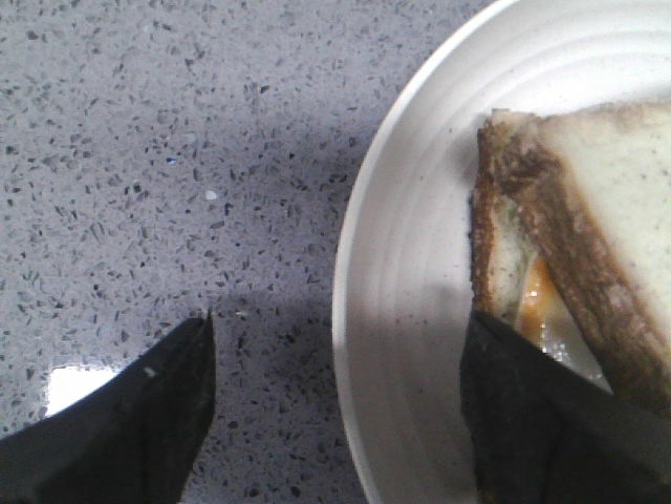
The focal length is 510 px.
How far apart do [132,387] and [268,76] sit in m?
0.100

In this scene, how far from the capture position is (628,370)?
10.0 cm

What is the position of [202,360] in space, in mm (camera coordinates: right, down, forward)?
(-27, 27, 104)

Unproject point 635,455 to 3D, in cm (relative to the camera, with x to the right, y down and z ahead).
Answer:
(3.7, 2.8, 6.3)

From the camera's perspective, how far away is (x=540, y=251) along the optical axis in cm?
11.7

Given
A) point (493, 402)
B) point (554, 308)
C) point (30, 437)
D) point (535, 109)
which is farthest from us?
point (535, 109)

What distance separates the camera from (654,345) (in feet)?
0.311

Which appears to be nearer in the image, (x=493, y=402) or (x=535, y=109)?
(x=493, y=402)

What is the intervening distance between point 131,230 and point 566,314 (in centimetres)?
11.4

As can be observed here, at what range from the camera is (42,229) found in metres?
0.140

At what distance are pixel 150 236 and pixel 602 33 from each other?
0.468ft

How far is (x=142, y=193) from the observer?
14.4 cm

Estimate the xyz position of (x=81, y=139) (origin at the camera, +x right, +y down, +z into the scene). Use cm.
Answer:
(-7.1, -2.5, 14.5)

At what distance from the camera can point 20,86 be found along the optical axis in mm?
145

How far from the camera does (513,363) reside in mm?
89

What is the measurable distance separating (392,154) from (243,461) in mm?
90

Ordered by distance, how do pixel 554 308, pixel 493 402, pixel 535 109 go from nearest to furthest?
pixel 493 402 < pixel 554 308 < pixel 535 109

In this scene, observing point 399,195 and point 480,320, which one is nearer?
point 480,320

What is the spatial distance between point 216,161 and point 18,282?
2.41 inches

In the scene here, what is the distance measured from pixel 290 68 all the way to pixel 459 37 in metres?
0.050

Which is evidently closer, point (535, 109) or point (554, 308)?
point (554, 308)

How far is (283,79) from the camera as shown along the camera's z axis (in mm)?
153

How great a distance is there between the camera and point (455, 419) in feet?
0.461
